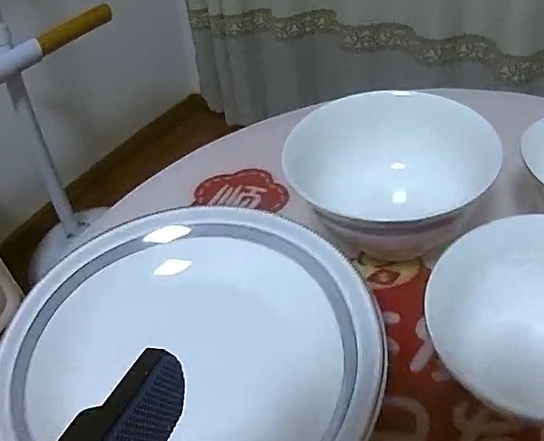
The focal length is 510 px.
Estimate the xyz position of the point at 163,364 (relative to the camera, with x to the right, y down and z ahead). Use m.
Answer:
(-0.023, 0.029, 0.102)

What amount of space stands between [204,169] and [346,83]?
1052 mm

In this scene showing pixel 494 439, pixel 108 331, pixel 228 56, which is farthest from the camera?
pixel 228 56

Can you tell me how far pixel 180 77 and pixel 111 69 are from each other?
29.9 cm

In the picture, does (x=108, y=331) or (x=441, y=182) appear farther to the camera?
(x=441, y=182)

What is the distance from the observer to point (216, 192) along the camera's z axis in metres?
0.41

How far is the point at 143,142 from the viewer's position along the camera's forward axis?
5.538 feet

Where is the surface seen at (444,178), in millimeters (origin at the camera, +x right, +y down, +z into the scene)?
(121, -30, 351)

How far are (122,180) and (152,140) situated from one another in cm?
20.1

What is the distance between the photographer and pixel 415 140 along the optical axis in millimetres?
363

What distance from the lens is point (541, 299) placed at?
275 mm

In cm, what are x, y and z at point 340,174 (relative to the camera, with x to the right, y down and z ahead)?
(4.9, -3.3, 37.3)

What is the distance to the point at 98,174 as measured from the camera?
1.59m

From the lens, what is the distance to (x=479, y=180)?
1.018 ft

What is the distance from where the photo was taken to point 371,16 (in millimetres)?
1221

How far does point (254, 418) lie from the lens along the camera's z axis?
24.3 cm

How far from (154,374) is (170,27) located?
1.68 meters

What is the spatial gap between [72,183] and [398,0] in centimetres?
107.5

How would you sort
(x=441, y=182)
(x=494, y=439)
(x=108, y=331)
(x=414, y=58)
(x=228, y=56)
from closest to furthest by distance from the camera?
(x=494, y=439), (x=108, y=331), (x=441, y=182), (x=414, y=58), (x=228, y=56)

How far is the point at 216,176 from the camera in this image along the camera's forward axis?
42.3 cm

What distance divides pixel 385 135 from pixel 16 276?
49.53 inches

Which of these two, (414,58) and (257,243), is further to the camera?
(414,58)

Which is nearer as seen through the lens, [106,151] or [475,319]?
[475,319]
